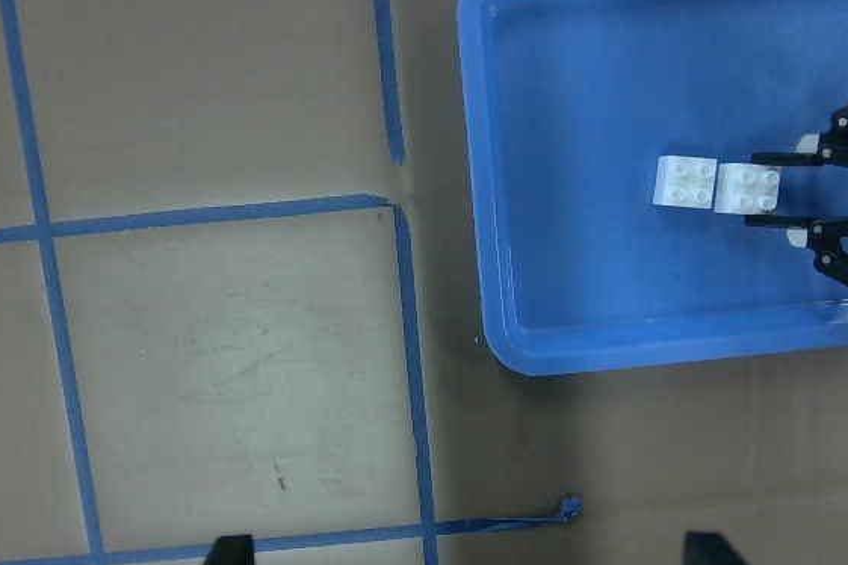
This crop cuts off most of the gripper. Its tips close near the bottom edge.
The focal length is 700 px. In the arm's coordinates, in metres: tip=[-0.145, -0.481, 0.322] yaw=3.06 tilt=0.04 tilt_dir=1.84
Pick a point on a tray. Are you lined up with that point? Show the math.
Tray: at (614, 53)
Where the gripper would land: (429, 302)
Gap right in the image ≈ 0.124 m
Gap up in the image ≈ 0.168 m
Image right, in the arm's axes = (cos(yaw), sin(yaw)) = (cos(3.06), sin(3.06)) = (-0.997, 0.082)
Image up, in the arm's axes = (-sin(yaw), cos(yaw)) = (-0.082, -0.997)
Move = gap right × image right + gap up × image up = 0.124 × (-0.997, 0.082) + 0.168 × (-0.082, -0.997) = (-0.137, -0.157) m
Target = tip + move = (-0.145, -0.481) + (-0.137, -0.157) = (-0.282, -0.638) m
Length of the move = √((-0.137)² + (-0.157)²) = 0.208 m
Lined up (within 0.02 m)? 0.208 ≥ 0.02, so no
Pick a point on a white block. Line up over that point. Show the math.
White block: at (683, 177)
Where the gripper would land: (429, 302)
Gap right in the image ≈ 0.167 m
Gap up in the image ≈ 0.086 m
Image right, in the arm's axes = (cos(yaw), sin(yaw)) = (cos(3.06), sin(3.06)) = (-0.997, 0.082)
Image up, in the arm's axes = (-sin(yaw), cos(yaw)) = (-0.082, -0.997)
Move = gap right × image right + gap up × image up = 0.167 × (-0.997, 0.082) + 0.086 × (-0.082, -0.997) = (-0.174, -0.072) m
Target = tip + move = (-0.145, -0.481) + (-0.174, -0.072) = (-0.319, -0.553) m
Length of the move = √((-0.174)² + (-0.072)²) = 0.188 m
Lined up before moving (within 0.02 m)? 0.188 ≥ 0.02, so no
